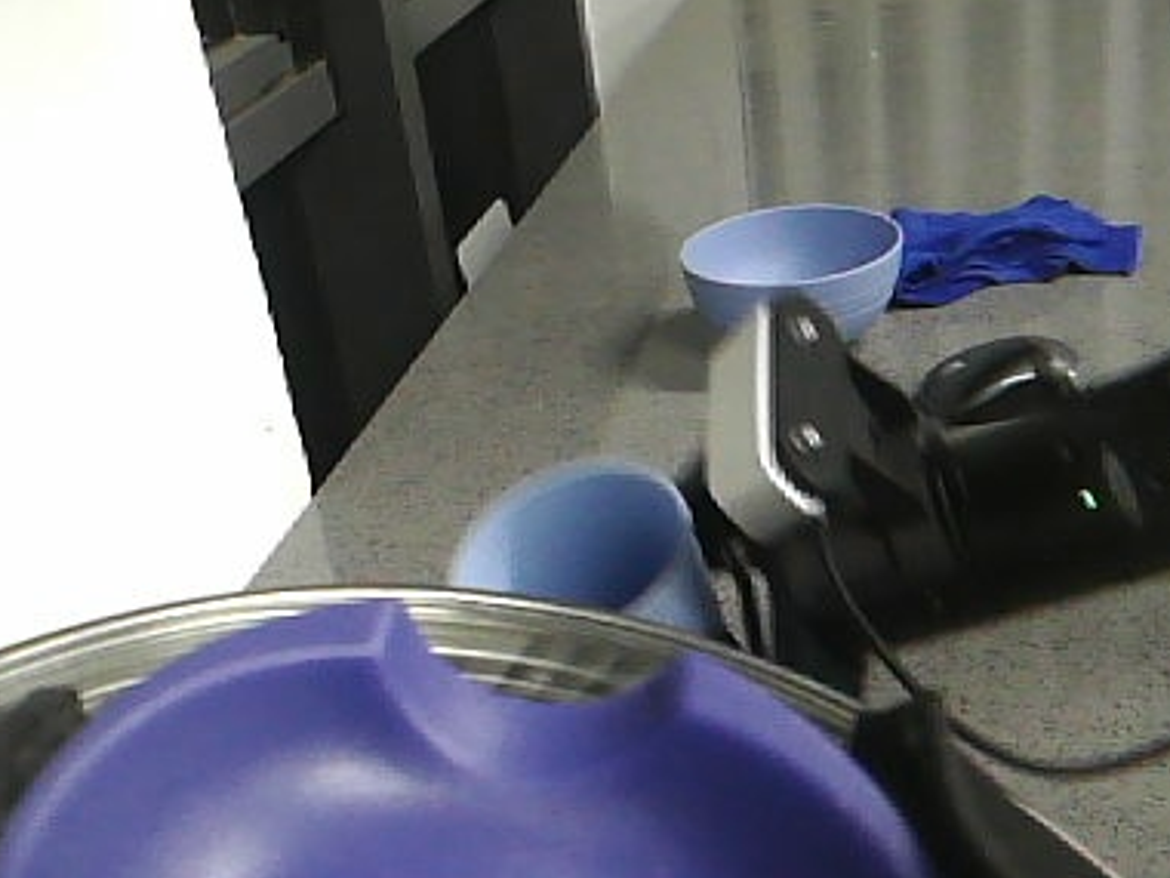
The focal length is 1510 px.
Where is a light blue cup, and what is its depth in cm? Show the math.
Position in the image: (574, 543)
Edges: (484, 512), (701, 555)
Span in the image = √((701 − 484)² + (555 − 512)²) = 221 px
Physical span ≈ 7.7 cm
Distance from the camera = focal length × physical span ÷ span in the image = 1510 × 7.7 ÷ 221 = 52.6 cm
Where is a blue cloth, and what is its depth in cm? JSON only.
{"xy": [1017, 247], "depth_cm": 105.5}
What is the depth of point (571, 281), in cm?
120.0
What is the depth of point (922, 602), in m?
0.443
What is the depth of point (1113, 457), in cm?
41.8
